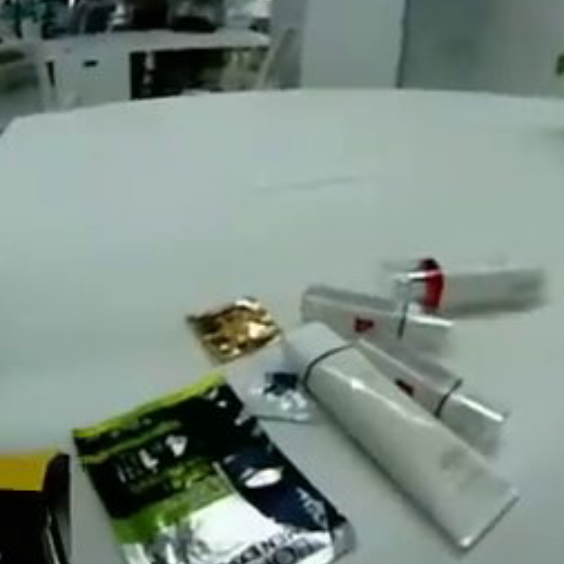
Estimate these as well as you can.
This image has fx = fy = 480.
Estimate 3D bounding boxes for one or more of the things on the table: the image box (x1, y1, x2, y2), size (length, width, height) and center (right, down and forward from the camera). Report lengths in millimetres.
white tube: [283, 323, 517, 551]; [184, 43, 30]; [65, 94, 288] mm

